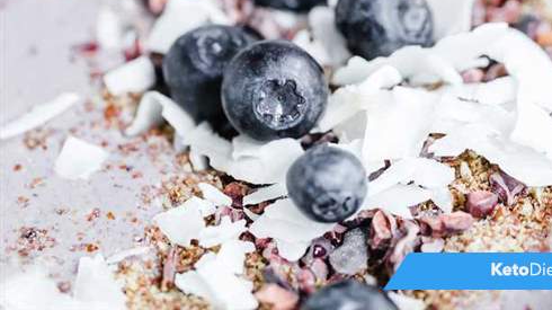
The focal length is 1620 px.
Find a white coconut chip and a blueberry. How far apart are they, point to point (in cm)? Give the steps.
White coconut chip: at (490, 141), depth ~ 21.3 cm
Blueberry: at (274, 90), depth ~ 21.4 cm
Difference across the image ~ 2.9 cm
Depth difference = 21.4 - 21.3 = 0.1 cm
Straight-line distance = sqrt(difference across the image**2 + depth difference**2) = sqrt(2.9**2 + 0.1**2) = 2.9 cm
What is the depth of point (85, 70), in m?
0.239
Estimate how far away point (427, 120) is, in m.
0.215
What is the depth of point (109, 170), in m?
0.222
